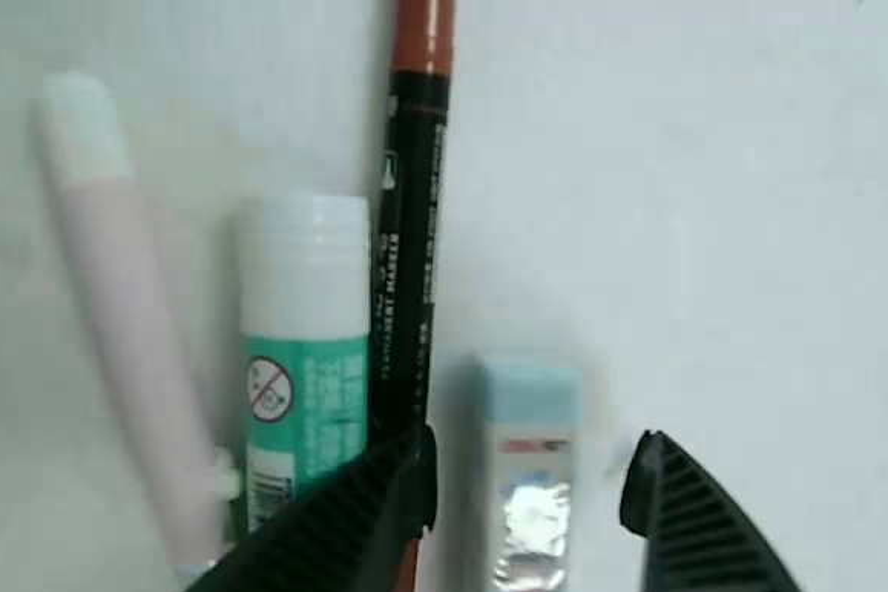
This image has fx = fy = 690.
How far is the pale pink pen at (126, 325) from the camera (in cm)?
12.9
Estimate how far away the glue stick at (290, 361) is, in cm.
12.3
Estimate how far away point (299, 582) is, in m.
0.09
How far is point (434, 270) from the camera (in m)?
0.14
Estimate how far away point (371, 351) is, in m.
0.14
